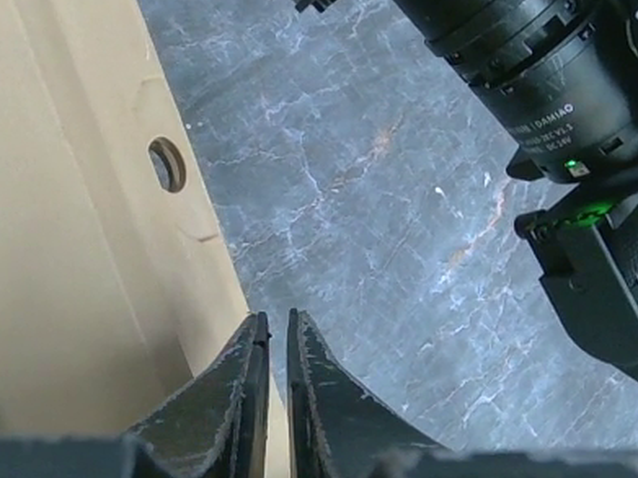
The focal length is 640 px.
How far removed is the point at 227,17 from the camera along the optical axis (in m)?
0.376

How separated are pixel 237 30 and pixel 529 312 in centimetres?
29.8

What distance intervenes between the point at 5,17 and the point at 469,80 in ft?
0.510

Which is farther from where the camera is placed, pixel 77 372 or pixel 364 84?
pixel 364 84

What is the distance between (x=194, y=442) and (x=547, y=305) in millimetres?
469

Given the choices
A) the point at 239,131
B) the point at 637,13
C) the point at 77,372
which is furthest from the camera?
the point at 239,131

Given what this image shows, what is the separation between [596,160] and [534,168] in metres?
0.034

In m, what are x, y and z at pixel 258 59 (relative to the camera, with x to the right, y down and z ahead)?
(-0.037, -0.108, 0.385)

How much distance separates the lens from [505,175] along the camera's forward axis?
488mm

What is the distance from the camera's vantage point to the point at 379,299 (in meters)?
0.421

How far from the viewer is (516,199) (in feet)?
1.616

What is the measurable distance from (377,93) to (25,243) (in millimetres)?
334

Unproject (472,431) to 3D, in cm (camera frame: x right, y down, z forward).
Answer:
(10.8, 13.7, 45.7)

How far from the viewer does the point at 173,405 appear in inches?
3.57

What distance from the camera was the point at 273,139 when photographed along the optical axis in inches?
15.25

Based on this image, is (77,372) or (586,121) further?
(586,121)

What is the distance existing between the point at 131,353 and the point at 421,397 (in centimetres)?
33.0

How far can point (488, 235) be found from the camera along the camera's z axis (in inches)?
18.71

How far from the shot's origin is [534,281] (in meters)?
0.498

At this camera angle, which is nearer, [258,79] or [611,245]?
[611,245]

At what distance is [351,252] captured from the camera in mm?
412

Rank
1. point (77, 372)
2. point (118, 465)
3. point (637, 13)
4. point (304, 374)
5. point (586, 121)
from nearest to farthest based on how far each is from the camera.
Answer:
point (118, 465)
point (304, 374)
point (77, 372)
point (637, 13)
point (586, 121)

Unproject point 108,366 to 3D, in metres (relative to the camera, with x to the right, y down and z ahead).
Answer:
(-0.044, 0.027, 0.131)
